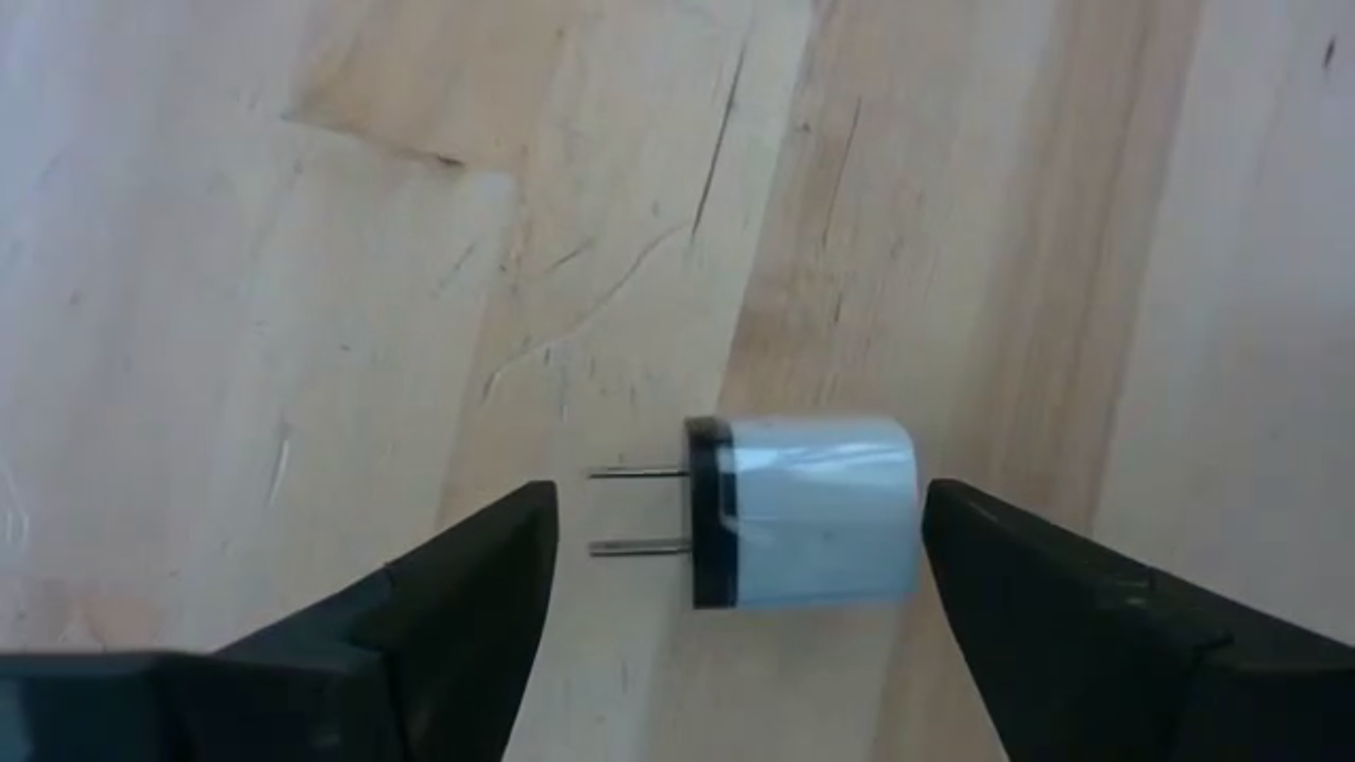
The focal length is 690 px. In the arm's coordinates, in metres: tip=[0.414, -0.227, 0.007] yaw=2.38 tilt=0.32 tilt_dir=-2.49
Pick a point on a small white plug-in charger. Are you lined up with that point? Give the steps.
Small white plug-in charger: at (801, 515)
Going straight down, the gripper lands at: (746, 506)
Offset right in the picture ≈ 0.006 m
Offset up in the picture ≈ 0.001 m
Picture right, in the arm's axes = (cos(yaw), sin(yaw)) = (cos(2.38), sin(2.38)) = (-0.724, 0.690)
Picture up, in the arm's axes = (-sin(yaw), cos(yaw)) = (-0.690, -0.724)
Move = offset right · picture right + offset up · picture up = 0.006 · (-0.724, 0.690) + 0.001 · (-0.690, -0.724) = (-0.005, 0.003) m
Target = tip + move = (0.414, -0.227) + (-0.005, 0.003) = (0.409, -0.224) m
Distance to move = √((-0.005)² + 0.003²) = 0.006 m
Lined up (within 0.02 m)? 0.006 < 0.02, so yes
